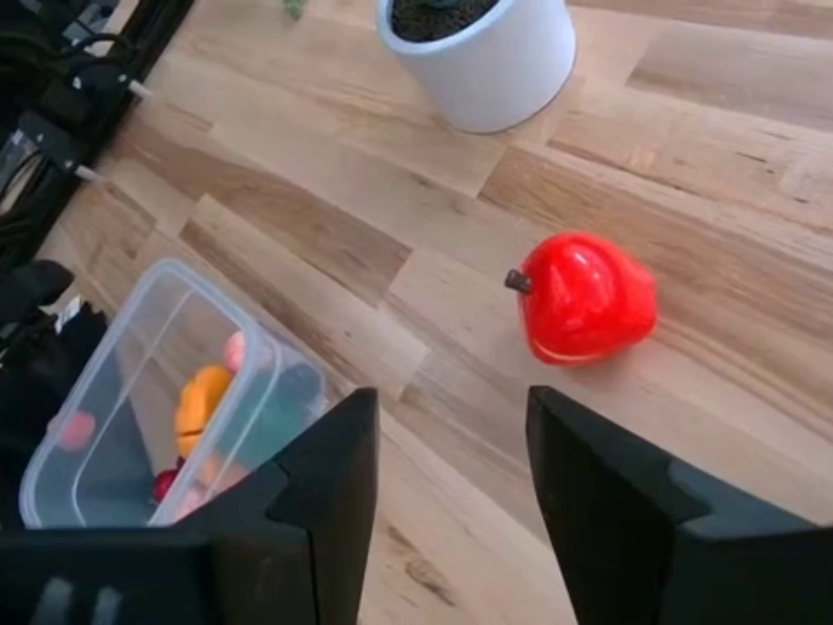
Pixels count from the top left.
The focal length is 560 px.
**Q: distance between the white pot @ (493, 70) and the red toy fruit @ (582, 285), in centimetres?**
13.7 centimetres.

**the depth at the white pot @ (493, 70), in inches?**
11.7 inches.

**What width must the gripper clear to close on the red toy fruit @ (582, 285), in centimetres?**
5.6 centimetres.

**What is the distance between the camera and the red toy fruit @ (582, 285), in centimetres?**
23.2 centimetres.

